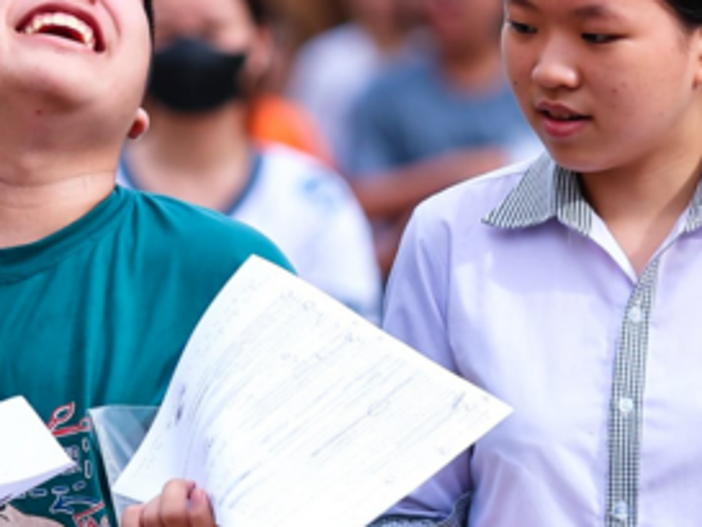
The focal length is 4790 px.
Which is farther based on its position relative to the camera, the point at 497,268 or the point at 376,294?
the point at 376,294

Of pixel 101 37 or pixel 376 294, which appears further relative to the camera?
pixel 376 294

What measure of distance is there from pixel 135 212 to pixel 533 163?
635mm

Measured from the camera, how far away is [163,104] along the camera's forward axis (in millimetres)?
10227

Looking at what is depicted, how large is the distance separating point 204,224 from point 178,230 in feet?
0.16

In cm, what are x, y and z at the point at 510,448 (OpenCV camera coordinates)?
(19, 22, 569)

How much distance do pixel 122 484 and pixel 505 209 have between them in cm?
100

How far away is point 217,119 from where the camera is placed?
10.3 metres

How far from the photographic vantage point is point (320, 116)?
21.5 metres

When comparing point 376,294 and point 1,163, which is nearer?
point 1,163

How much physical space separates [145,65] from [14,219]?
28cm

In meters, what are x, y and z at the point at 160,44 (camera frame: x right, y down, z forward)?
(-0.41, -0.48, 10.41)

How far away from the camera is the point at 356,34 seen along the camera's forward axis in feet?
74.2

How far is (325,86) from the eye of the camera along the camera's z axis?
71.4ft

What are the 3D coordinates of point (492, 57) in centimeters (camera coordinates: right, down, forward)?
(44, -64, 1481)

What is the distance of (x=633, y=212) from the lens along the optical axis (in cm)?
594

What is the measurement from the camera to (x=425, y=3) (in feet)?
49.4

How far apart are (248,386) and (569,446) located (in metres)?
0.70

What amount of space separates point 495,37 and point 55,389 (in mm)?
9390

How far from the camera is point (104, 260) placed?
18.1ft

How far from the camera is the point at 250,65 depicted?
1051 centimetres
